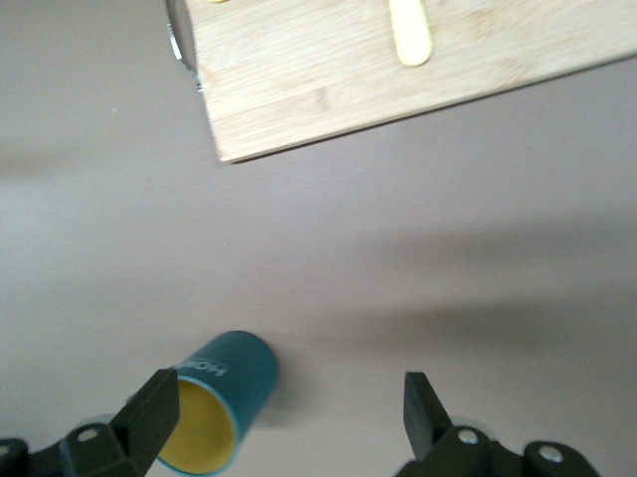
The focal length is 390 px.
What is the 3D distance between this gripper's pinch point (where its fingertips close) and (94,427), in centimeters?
7.7

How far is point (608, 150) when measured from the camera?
0.274 m

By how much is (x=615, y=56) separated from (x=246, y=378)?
0.348 metres

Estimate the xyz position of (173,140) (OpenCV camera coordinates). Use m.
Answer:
(-0.133, -0.090, 0.346)

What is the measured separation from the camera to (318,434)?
0.357 m

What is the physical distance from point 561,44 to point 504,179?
0.096m

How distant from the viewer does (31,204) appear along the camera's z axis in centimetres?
39.0

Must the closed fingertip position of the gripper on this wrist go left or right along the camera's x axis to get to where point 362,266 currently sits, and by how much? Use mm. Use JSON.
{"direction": "right", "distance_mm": 46}

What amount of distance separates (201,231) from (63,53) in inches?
8.40

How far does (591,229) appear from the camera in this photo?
0.931 feet

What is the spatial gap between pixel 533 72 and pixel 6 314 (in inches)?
21.78

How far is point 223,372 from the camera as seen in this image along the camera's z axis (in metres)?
0.287

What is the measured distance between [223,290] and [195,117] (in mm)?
158

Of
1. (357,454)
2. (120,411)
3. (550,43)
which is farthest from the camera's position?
(357,454)

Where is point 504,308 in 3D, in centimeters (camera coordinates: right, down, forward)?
(14.6, 5.5, 30.5)

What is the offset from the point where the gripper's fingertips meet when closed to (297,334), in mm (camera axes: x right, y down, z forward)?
(-11, 25, 184)

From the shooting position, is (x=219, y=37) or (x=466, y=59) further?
(x=219, y=37)

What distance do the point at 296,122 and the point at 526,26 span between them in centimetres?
17.5

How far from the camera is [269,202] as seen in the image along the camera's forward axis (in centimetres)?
33.5

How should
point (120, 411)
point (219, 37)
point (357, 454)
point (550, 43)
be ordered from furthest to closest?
1. point (357, 454)
2. point (219, 37)
3. point (550, 43)
4. point (120, 411)

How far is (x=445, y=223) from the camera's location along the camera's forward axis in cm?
30.6

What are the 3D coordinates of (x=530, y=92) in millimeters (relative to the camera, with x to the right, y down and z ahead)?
(153, -108, 280)

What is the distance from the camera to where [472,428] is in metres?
0.106

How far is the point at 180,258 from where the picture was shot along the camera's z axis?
36.2 cm

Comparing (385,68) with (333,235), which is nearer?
(385,68)

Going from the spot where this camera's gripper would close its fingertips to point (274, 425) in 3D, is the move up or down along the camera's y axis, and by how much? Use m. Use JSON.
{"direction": "down", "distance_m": 0.118}

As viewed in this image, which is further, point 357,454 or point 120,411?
point 357,454
